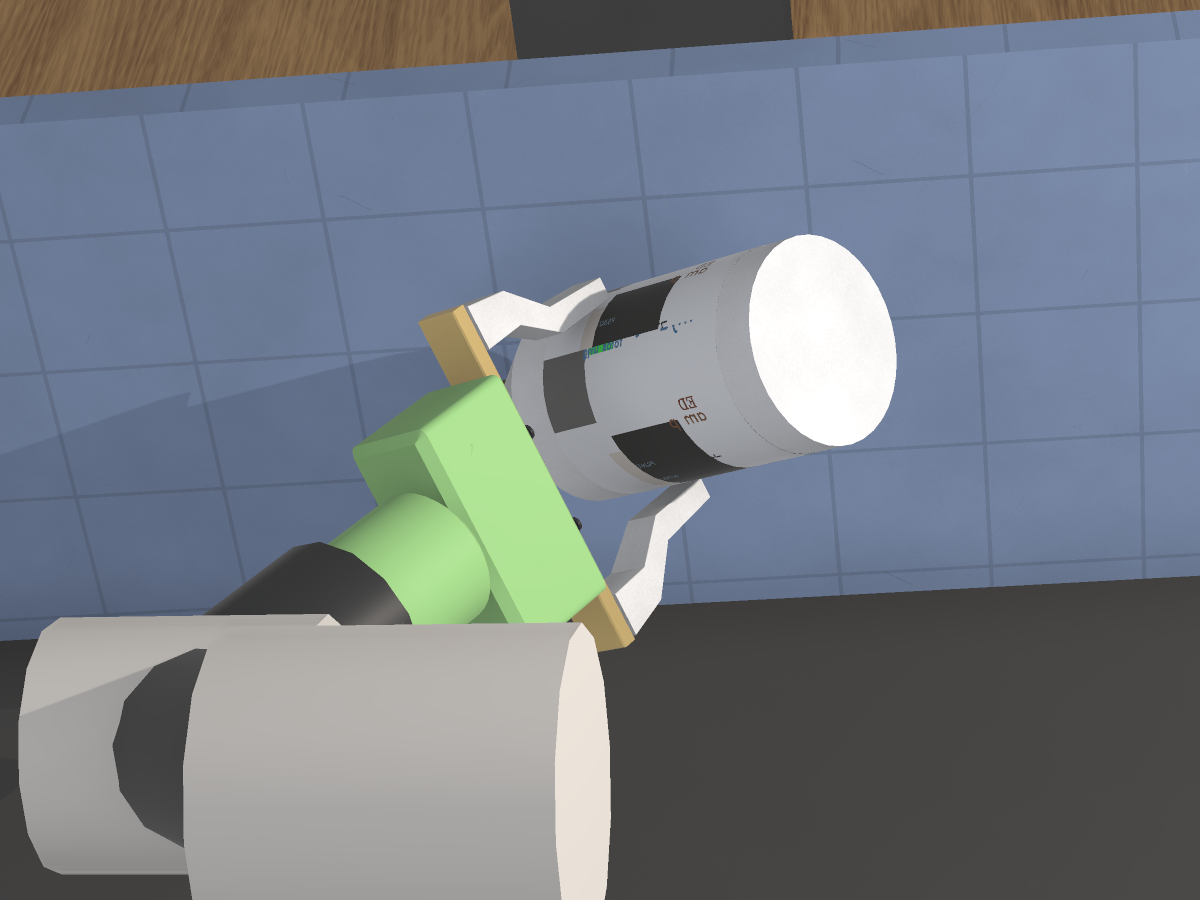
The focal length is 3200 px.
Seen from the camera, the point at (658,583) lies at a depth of 106 cm.
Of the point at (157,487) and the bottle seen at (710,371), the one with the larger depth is the point at (157,487).
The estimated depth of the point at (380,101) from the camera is 109 cm.
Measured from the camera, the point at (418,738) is 68 cm away.
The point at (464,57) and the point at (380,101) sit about 203 cm from each other.
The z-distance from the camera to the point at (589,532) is 120 cm.
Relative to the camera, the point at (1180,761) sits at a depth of 111 cm.
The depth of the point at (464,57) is 310 cm.
